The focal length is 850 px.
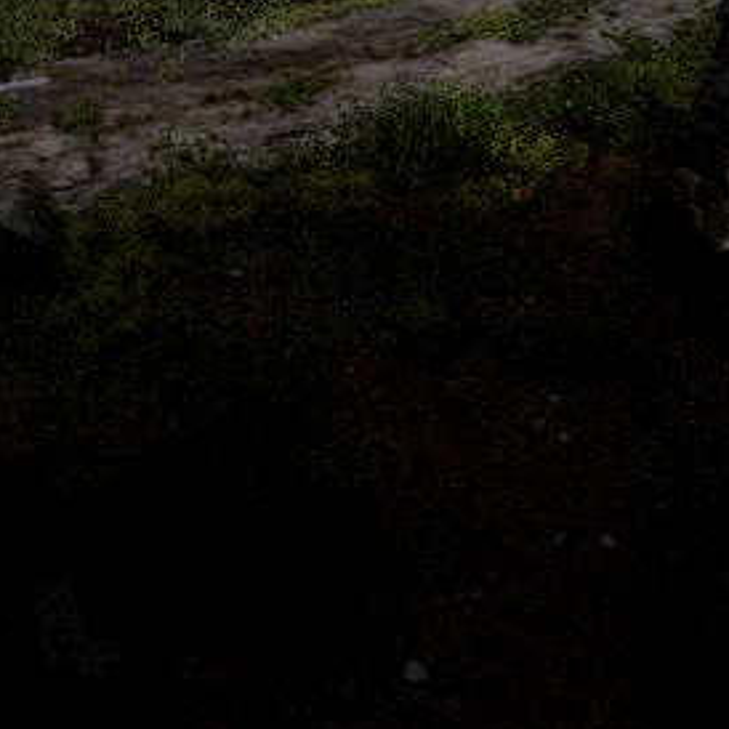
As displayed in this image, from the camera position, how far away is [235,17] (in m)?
12.0

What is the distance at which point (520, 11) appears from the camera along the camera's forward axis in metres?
12.5

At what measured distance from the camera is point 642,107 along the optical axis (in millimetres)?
10781

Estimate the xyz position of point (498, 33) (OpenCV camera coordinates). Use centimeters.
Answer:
(192, -485, 1195)

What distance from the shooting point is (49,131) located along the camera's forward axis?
30.4 ft

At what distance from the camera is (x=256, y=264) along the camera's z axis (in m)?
7.88

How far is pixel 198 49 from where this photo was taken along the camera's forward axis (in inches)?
437

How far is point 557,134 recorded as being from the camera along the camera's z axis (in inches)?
400

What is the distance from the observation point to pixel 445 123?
32.4 feet

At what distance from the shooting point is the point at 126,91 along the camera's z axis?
396 inches

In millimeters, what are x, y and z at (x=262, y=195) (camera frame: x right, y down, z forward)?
(-1092, -1830, 8714)
